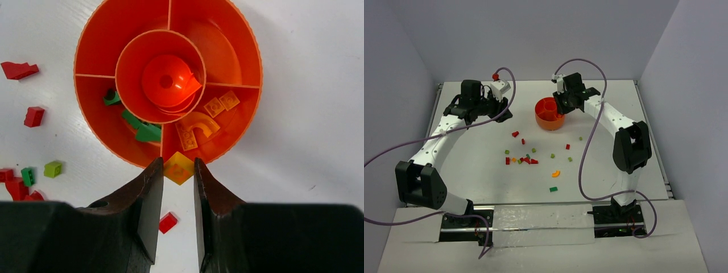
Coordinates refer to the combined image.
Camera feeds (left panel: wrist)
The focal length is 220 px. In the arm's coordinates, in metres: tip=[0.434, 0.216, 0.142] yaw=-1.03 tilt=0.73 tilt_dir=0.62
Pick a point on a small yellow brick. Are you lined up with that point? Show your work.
Small yellow brick: at (178, 169)
Spot straight below the gripper: (178, 162)
Offset right in the picture ≈ 0.000 m
Offset up in the picture ≈ -0.004 m
Picture right, in the arm's axes = (cos(yaw), sin(yaw)) = (cos(-1.03), sin(-1.03)) = (0.515, -0.857)
Picture up, in the arm's axes = (-sin(yaw), cos(yaw)) = (0.857, 0.515)
Move = offset right * picture right + offset up * picture up = 0.000 * (0.515, -0.857) + (-0.004) * (0.857, 0.515) = (-0.003, -0.002) m
Target = tip + move = (0.434, 0.216) + (-0.003, -0.002) = (0.431, 0.214) m
Length of the move = sqrt((-0.003)^2 + (-0.002)^2) = 0.004 m
Lined up (within 0.02 m)? 0.004 < 0.02, so yes
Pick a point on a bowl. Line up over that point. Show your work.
Bowl: at (113, 34)
Spot straight below the gripper: (178, 162)
Offset right in the picture ≈ -0.066 m
Offset up in the picture ≈ 0.100 m
Picture right, in the arm's axes = (cos(yaw), sin(yaw)) = (cos(-1.03), sin(-1.03)) = (0.515, -0.857)
Picture up, in the arm's axes = (-sin(yaw), cos(yaw)) = (0.857, 0.515)
Move = offset right * picture right + offset up * picture up = -0.066 * (0.515, -0.857) + 0.100 * (0.857, 0.515) = (0.052, 0.108) m
Target = tip + move = (0.434, 0.216) + (0.052, 0.108) = (0.486, 0.324) m
Length of the move = sqrt(0.052^2 + 0.108^2) = 0.120 m
Lined up to begin with (within 0.02 m)? 0.120 >= 0.02, so no
